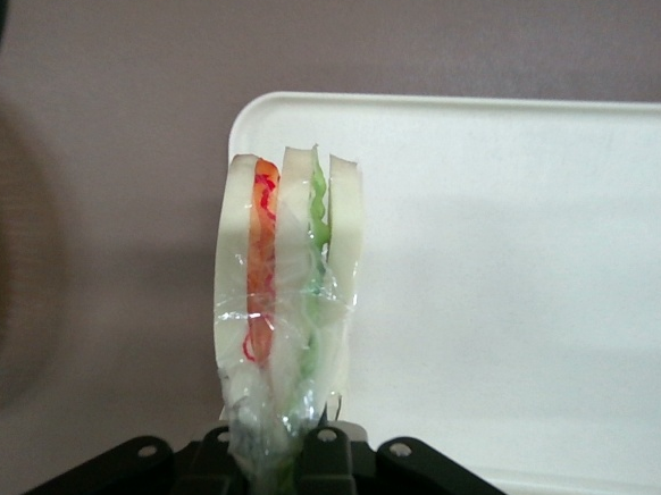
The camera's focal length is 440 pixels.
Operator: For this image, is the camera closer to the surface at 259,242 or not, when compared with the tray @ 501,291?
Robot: Yes
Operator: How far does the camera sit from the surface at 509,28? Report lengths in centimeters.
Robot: Its depth is about 26.5 cm.
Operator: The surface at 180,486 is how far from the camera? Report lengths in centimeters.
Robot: It's about 8.8 cm away.
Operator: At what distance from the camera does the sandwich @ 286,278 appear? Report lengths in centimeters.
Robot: The sandwich @ 286,278 sits about 13.9 cm away.
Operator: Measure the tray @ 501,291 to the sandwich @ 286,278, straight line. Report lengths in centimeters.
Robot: About 19.4 cm.
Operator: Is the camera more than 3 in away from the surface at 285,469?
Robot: Yes
